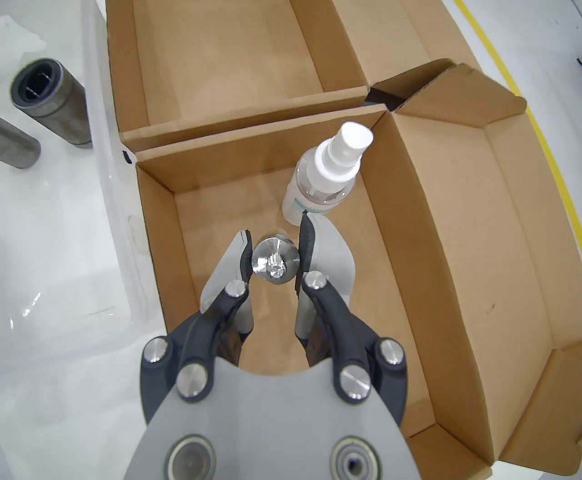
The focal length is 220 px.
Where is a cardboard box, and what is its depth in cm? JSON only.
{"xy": [454, 255], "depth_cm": 17.6}
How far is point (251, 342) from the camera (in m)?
0.212
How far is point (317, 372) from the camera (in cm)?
6.0
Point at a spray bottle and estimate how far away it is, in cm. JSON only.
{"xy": [325, 182], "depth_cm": 12.2}
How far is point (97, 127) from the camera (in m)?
0.132
